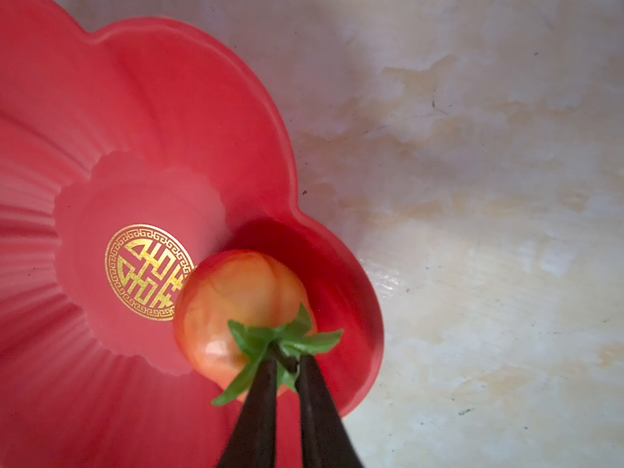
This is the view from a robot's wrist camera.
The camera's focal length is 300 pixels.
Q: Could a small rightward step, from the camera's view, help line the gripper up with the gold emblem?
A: No
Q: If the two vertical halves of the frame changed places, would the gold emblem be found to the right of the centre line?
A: Yes
